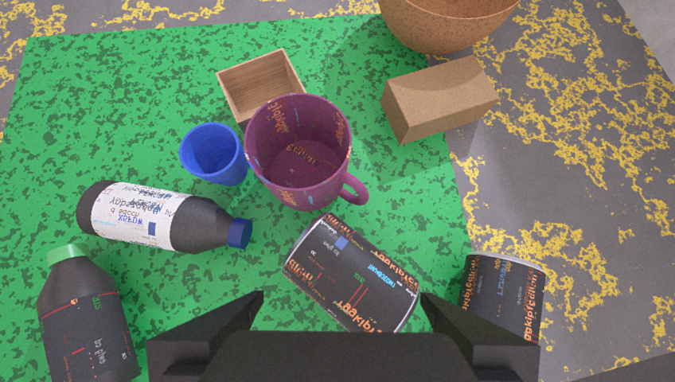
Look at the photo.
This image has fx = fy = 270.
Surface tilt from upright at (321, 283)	57°
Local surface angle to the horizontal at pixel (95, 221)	34°
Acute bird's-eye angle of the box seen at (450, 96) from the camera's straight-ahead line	67°
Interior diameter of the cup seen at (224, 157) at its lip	5 cm
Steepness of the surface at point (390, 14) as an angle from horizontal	77°
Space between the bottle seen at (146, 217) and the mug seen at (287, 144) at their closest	3 cm
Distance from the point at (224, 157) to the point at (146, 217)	11 cm
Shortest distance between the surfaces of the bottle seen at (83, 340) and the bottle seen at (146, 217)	1 cm
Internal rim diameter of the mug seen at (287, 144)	9 cm
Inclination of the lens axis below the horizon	74°
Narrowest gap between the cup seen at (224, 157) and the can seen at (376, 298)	10 cm
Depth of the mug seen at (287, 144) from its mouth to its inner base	9 cm
